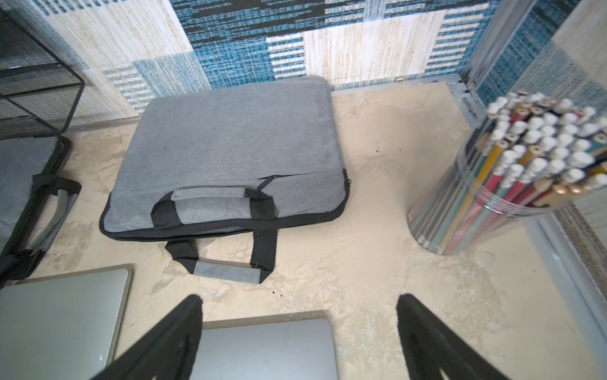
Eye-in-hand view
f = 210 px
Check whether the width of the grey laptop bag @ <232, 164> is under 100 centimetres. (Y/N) Y.
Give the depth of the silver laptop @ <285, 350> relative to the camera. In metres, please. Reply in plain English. The depth of the silver laptop @ <285, 350> is 0.260 metres.
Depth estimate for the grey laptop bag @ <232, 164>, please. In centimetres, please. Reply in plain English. The range from the camera to the grey laptop bag @ <232, 164> is 36.9 centimetres.
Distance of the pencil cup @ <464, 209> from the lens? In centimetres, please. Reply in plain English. The pencil cup @ <464, 209> has a depth from the camera of 20.8 centimetres.
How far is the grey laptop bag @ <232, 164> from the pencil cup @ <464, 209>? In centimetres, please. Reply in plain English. The vector from the grey laptop bag @ <232, 164> to the pencil cup @ <464, 209> has a length of 32.6 centimetres.
